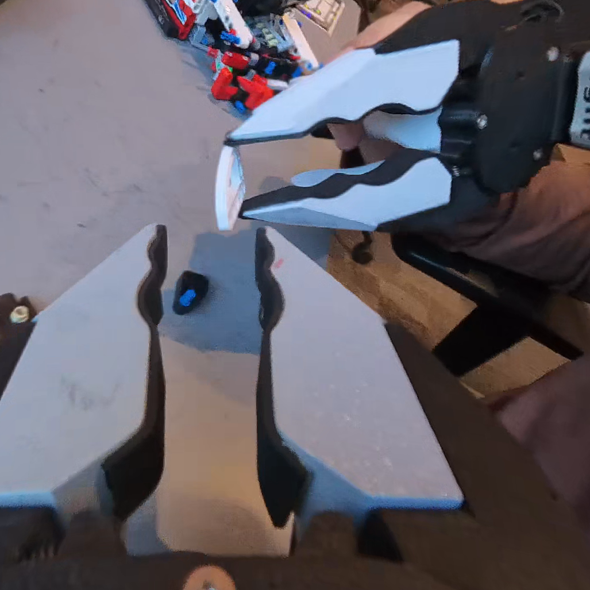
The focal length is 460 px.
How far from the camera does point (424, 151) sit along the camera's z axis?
0.696ft

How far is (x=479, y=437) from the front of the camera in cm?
7.9

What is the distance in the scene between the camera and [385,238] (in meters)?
1.801

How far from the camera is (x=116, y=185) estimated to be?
24.5 cm

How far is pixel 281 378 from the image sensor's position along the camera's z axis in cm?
8.3

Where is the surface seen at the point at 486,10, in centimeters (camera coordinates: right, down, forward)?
(7.4, -11.6, 19.9)

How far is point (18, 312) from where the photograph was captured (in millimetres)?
167

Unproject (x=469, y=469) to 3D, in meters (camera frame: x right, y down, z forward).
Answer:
(0.024, 0.025, 0.074)

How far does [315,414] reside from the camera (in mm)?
78

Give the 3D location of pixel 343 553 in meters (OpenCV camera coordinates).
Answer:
(0.005, 0.031, 0.060)

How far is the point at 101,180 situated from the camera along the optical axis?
0.789ft

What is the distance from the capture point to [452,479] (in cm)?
7.2
